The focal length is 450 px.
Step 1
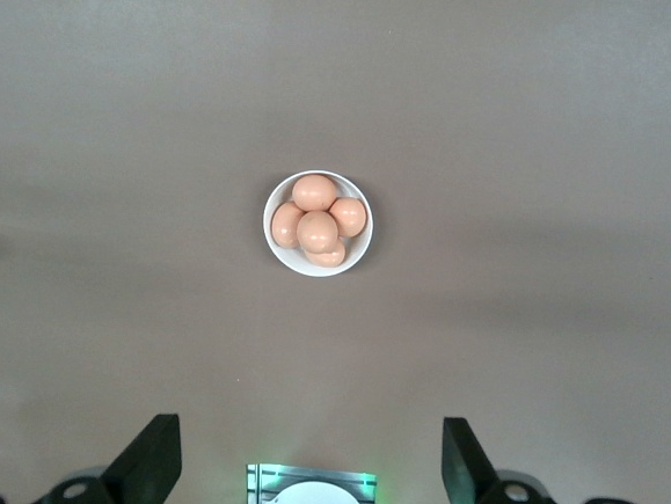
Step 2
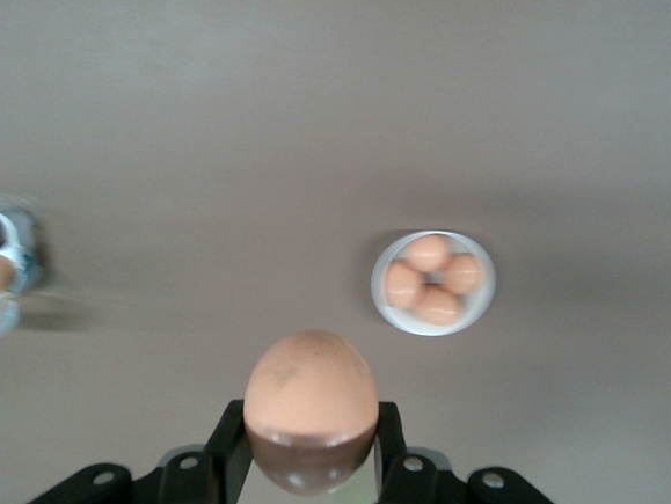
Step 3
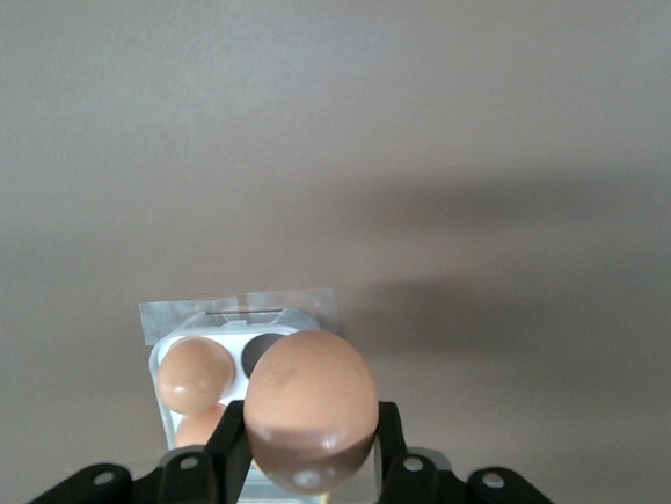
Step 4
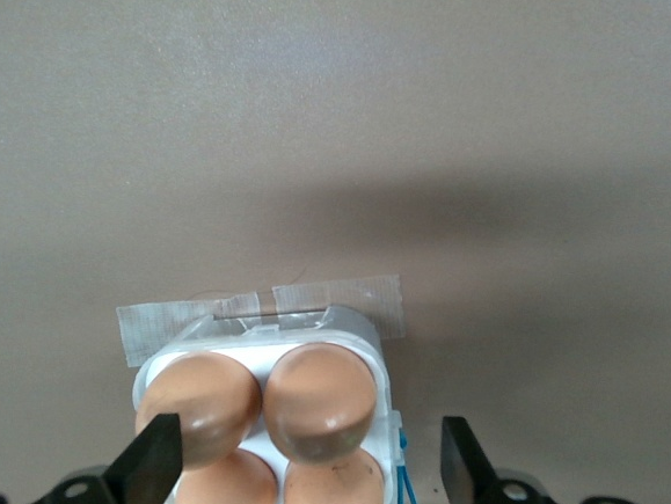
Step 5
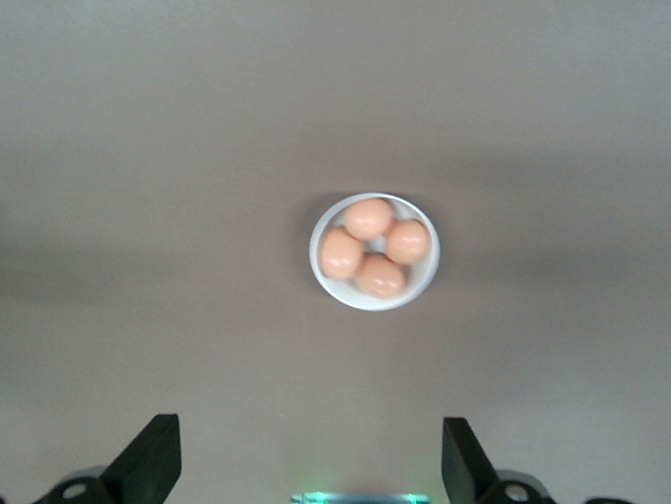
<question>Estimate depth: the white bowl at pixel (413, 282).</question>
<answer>0.442 metres</answer>
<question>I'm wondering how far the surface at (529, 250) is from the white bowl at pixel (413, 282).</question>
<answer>0.134 metres</answer>
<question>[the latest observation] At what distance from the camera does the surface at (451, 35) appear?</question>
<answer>0.391 metres</answer>
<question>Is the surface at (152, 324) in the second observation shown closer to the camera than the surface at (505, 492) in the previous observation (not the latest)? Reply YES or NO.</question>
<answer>NO</answer>
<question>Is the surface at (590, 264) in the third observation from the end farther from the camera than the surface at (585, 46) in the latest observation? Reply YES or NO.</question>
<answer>NO</answer>
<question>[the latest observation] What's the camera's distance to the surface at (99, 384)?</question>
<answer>0.544 metres</answer>
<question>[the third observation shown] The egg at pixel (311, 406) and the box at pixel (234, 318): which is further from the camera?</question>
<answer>The box</answer>
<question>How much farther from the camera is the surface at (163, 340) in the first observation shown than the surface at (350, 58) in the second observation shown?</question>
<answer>0.154 metres</answer>
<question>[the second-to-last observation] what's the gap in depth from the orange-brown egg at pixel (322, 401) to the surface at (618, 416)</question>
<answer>0.051 metres</answer>
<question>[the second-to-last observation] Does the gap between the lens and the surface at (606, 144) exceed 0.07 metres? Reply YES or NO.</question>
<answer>YES</answer>
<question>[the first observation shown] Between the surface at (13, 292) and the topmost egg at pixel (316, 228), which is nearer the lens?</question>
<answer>The topmost egg at pixel (316, 228)</answer>
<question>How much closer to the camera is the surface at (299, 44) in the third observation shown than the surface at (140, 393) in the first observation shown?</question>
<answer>0.382 metres</answer>
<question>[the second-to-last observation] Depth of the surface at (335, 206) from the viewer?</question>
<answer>0.192 metres</answer>
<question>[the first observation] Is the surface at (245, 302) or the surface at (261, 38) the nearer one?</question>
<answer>The surface at (261, 38)</answer>
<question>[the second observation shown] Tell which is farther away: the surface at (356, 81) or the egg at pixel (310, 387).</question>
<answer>The surface at (356, 81)</answer>
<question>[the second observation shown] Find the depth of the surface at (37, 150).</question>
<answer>0.493 metres</answer>
